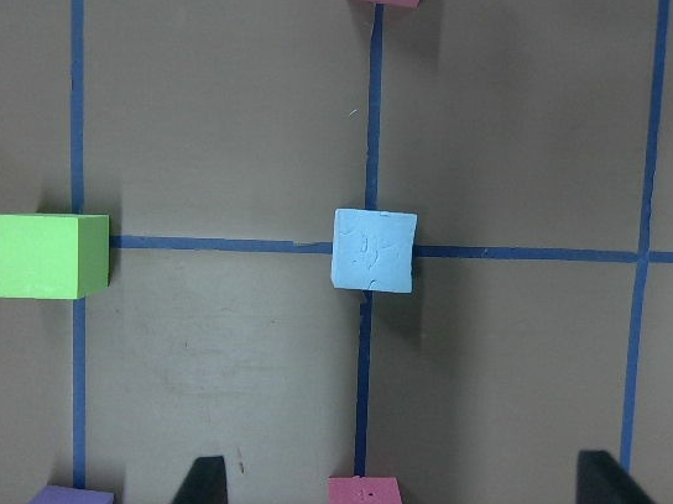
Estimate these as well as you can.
distance camera pixel (x=672, y=403) -> Somewhere near 20.0 inches.
How far apart are pixel (x=25, y=104) and pixel (x=168, y=143) in real space, point to point? -> 4.6 inches
For this image, determine the depth of pixel (x=288, y=421). -> The camera is 19.6 inches from pixel (x=288, y=421).
Q: distance between pixel (x=329, y=444) and pixel (x=672, y=403)? -> They're about 12.2 inches apart.
what depth is pixel (x=239, y=272) at -> Somewhere near 19.2 inches.
